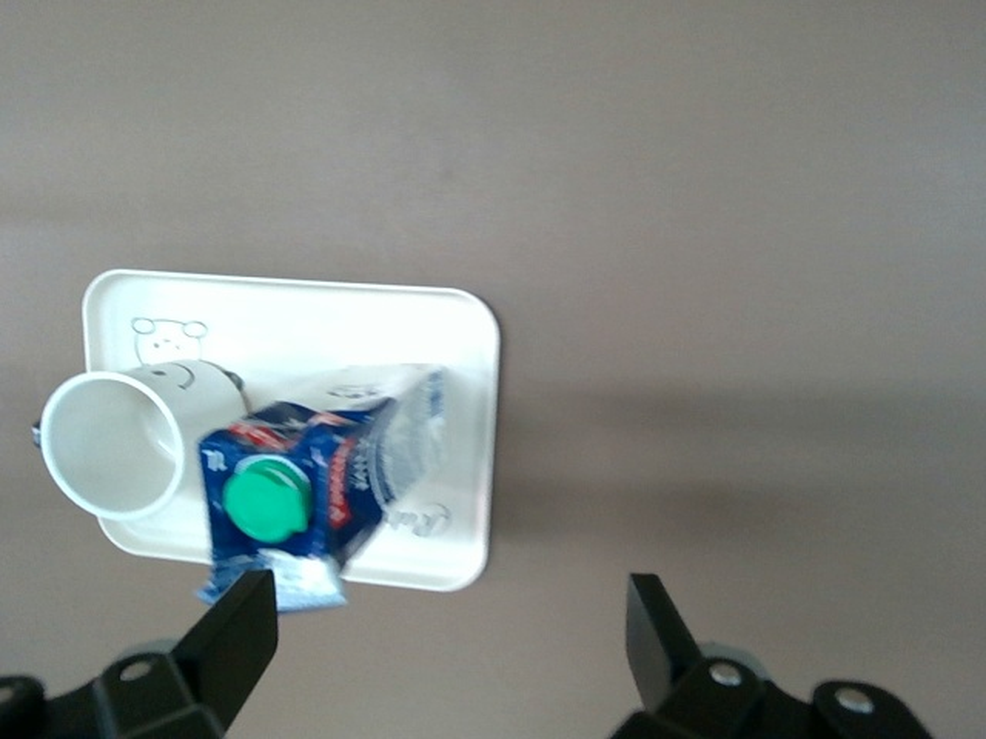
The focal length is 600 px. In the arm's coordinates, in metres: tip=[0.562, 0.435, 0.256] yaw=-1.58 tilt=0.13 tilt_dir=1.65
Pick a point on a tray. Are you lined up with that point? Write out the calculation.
Tray: at (462, 331)
Where the gripper would land: (527, 409)
Error right in the picture ≈ -0.044 m
Error up in the picture ≈ 0.056 m
Picture right, in the arm's axes = (cos(yaw), sin(yaw)) = (cos(-1.58), sin(-1.58)) = (-0.009, -1.000)
Picture up, in the arm's axes = (-sin(yaw), cos(yaw)) = (1.000, -0.009)
Move = error right * picture right + error up * picture up = -0.044 * (-0.009, -1.000) + 0.056 * (1.000, -0.009) = (0.056, 0.043) m
New position = tip + move = (0.562, 0.435) + (0.056, 0.043) = (0.618, 0.478) m
Distance to move = sqrt(0.056^2 + 0.043^2) = 0.071 m
Lined up (within 0.02 m)? 0.071 >= 0.02, so no
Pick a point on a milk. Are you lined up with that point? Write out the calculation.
Milk: at (308, 479)
Where the gripper would land: (527, 409)
Error right in the picture ≈ -0.073 m
Error up in the picture ≈ 0.008 m (measured in the arm's xy plane; from this camera angle, the point appears below the landing spot)
Picture right, in the arm's axes = (cos(yaw), sin(yaw)) = (cos(-1.58), sin(-1.58)) = (-0.009, -1.000)
Picture up, in the arm's axes = (-sin(yaw), cos(yaw)) = (1.000, -0.009)
Move = error right * picture right + error up * picture up = -0.073 * (-0.009, -1.000) + 0.008 * (1.000, -0.009) = (0.009, 0.073) m
New position = tip + move = (0.562, 0.435) + (0.009, 0.073) = (0.571, 0.508) m
Distance to move = sqrt(0.009^2 + 0.073^2) = 0.074 m
Lined up (within 0.02 m)? 0.074 >= 0.02, so no
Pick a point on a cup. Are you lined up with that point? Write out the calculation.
Cup: at (110, 447)
Where the gripper would land: (527, 409)
Error right in the picture ≈ -0.283 m
Error up in the picture ≈ -0.019 m
Picture right, in the arm's axes = (cos(yaw), sin(yaw)) = (cos(-1.58), sin(-1.58)) = (-0.009, -1.000)
Picture up, in the arm's axes = (-sin(yaw), cos(yaw)) = (1.000, -0.009)
Move = error right * picture right + error up * picture up = -0.283 * (-0.009, -1.000) + (-0.019) * (1.000, -0.009) = (-0.016, 0.283) m
New position = tip + move = (0.562, 0.435) + (-0.016, 0.283) = (0.546, 0.718) m
Distance to move = sqrt((-0.016)^2 + 0.283^2) = 0.283 m
Lined up (within 0.02 m)? 0.283 >= 0.02, so no
